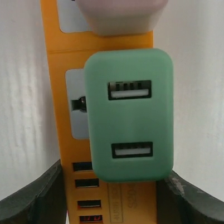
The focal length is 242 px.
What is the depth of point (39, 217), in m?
0.081
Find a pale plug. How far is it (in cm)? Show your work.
Pixel: (120, 14)
Edges: (84, 17), (158, 17)
Size in pixels = 158 - 84 = 74 px
True size ≈ 2.6 cm
Depth = focal length * true size / size in pixels = 242 * 2.6 / 74 = 8.5 cm
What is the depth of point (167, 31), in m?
0.142
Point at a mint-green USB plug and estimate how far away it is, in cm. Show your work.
Pixel: (131, 114)
Edges: (127, 49), (133, 181)
Size in pixels = sqrt((133 - 127)^2 + (181 - 49)^2) = 132 px
True size ≈ 4.9 cm
Depth = focal length * true size / size in pixels = 242 * 4.9 / 132 = 9.0 cm
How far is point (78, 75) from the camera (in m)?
0.103
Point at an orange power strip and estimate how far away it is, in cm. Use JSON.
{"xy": [115, 217], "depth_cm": 12.4}
